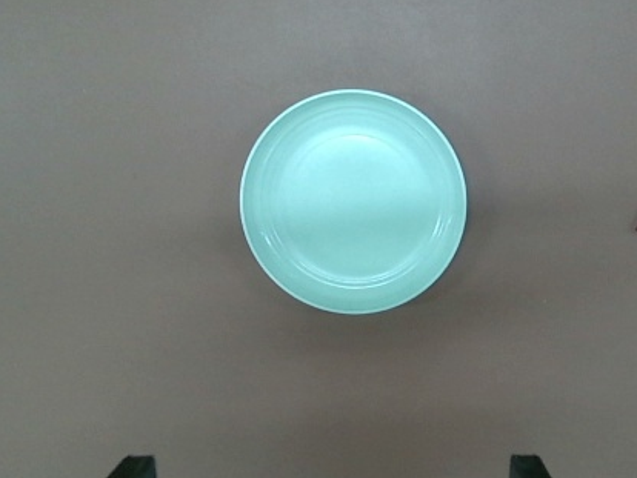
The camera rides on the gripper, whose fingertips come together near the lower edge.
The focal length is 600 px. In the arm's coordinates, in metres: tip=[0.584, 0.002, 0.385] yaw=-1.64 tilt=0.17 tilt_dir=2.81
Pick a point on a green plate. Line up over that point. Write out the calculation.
Green plate: at (354, 202)
Spot straight below the gripper: (379, 204)
Error right in the picture ≈ -0.022 m
Error up in the picture ≈ 0.002 m
Picture right, in the arm's axes = (cos(yaw), sin(yaw)) = (cos(-1.64), sin(-1.64)) = (-0.069, -0.998)
Picture up, in the arm's axes = (-sin(yaw), cos(yaw)) = (0.998, -0.069)
Move = error right · picture right + error up · picture up = -0.022 · (-0.069, -0.998) + 0.002 · (0.998, -0.069) = (0.004, 0.022) m
New position = tip + move = (0.584, 0.002) + (0.004, 0.022) = (0.588, 0.024) m
Length of the move = √(0.004² + 0.022²) = 0.022 m
Lined up already (within 0.02 m)? 0.022 ≥ 0.02, so no
